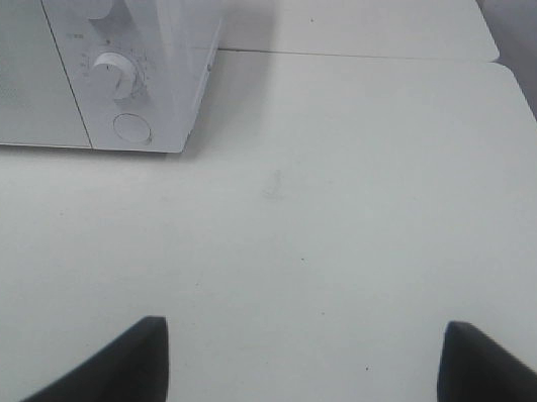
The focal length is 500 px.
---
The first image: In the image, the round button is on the left.
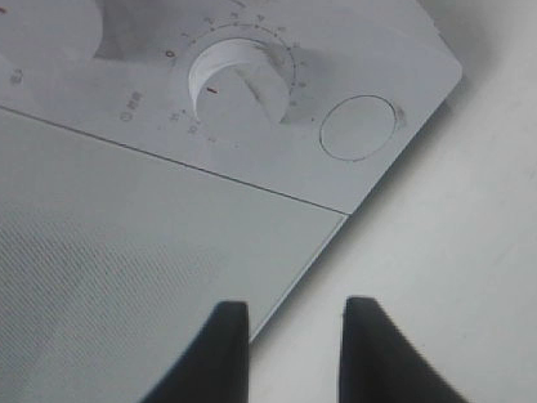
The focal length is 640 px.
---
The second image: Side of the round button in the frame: right.
